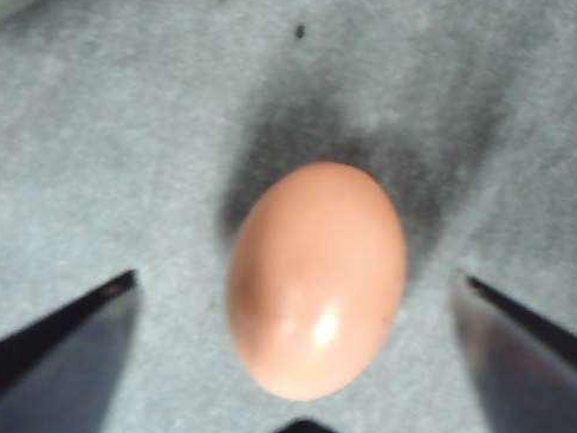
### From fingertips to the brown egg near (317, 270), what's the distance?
Looks like 0.013m.

